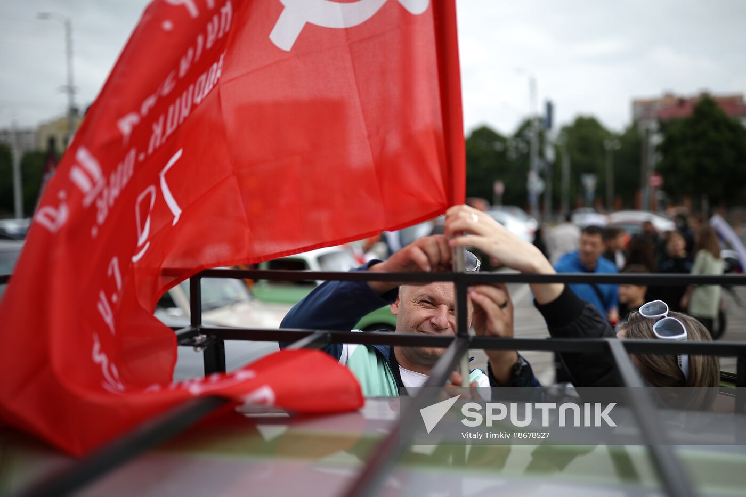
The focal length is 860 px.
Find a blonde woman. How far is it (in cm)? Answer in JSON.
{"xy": [584, 319], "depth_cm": 168.4}
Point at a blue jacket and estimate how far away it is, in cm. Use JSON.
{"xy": [345, 317], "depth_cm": 198.3}
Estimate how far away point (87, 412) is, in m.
1.385
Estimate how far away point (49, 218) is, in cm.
142.9
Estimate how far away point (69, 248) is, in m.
1.425
